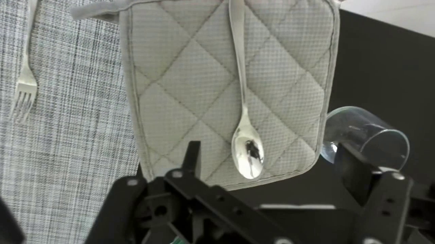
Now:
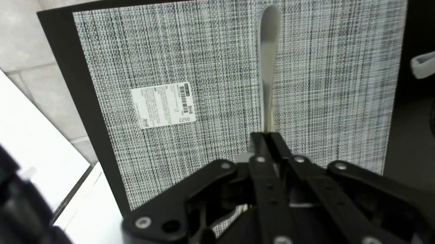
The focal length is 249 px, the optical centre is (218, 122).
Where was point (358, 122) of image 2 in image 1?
[121, 95]
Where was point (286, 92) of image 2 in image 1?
[52, 37]
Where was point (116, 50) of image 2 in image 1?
out of view
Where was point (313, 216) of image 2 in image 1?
on the gripper
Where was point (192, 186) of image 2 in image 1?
on the gripper
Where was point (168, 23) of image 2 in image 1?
out of view
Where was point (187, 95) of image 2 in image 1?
out of view
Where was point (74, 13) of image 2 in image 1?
out of view
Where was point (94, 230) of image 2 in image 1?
out of view
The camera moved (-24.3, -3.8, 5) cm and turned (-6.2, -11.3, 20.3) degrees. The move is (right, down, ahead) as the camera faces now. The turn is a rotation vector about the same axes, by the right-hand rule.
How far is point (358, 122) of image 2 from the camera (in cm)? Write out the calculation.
Match in image 1: (121, 95)
Lens distortion: small
Without the rotation = (121, 95) rotated by (6.2, 11.3, -20.3) degrees = (165, 96)
Parallax in x = 165 - 358 = -193 px
Pixels from centre = 165 - 218 = -53 px
Depth = (focal length * move right - pixels from centre * move ahead) / parallax = (249 * (-24.3) - (-53) * 5) / (-193) = (-6050.7 - (-265)) / (-193) = -5785.7 / (-193) = 30.0 cm
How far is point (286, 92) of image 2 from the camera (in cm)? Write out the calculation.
Match in image 1: (52, 37)
Lens distortion: small
Without the rotation = (52, 37) rotated by (6.2, 11.3, -20.3) degrees = (90, 68)
Parallax in x = 90 - 286 = -196 px
Pixels from centre = 90 - 218 = -128 px
Depth = (focal length * move right - pixels from centre * move ahead) / parallax = (249 * (-24.3) - (-128) * 5) / (-196) = (-6050.7 - (-640)) / (-196) = -5410.7 / (-196) = 27.6 cm
